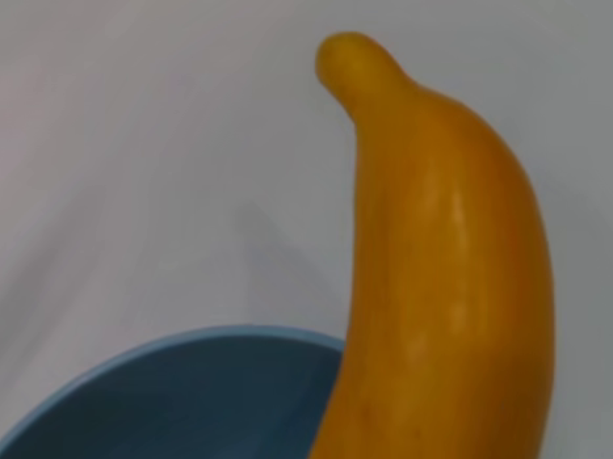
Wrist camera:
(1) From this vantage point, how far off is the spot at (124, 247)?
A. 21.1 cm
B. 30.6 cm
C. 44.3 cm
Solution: B. 30.6 cm
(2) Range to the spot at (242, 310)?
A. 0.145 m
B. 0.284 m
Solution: B. 0.284 m
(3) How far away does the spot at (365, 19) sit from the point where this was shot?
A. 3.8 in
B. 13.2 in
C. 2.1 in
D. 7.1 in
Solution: B. 13.2 in
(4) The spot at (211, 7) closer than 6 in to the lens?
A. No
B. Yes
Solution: A. No
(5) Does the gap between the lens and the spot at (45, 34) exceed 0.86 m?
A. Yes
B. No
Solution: B. No
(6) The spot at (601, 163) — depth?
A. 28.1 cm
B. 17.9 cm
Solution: A. 28.1 cm
